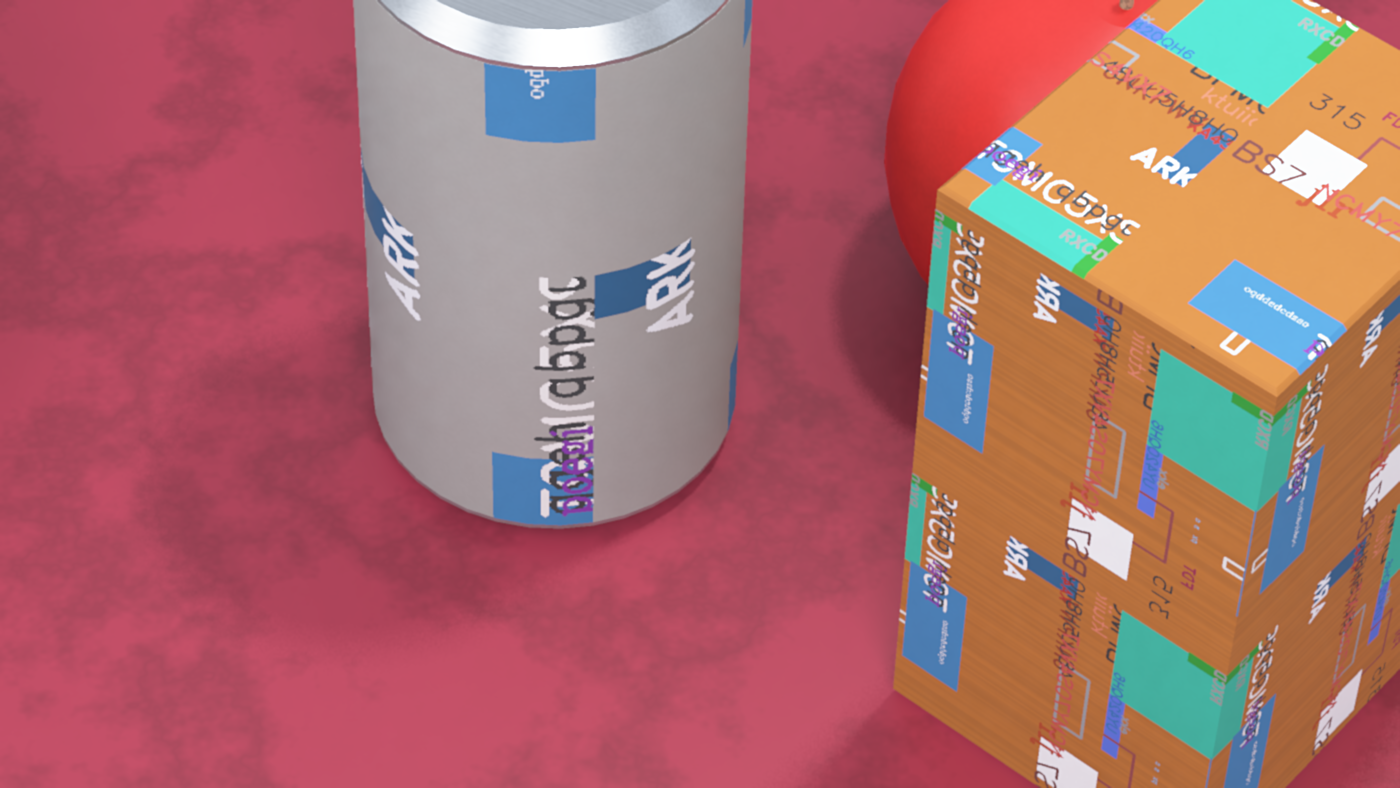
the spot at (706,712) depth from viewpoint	76 centimetres.
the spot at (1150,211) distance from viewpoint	67 centimetres.
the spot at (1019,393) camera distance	69 centimetres.
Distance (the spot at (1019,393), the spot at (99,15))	26 centimetres.
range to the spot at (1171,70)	69 centimetres.
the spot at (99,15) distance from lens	88 centimetres.
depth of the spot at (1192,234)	67 centimetres.
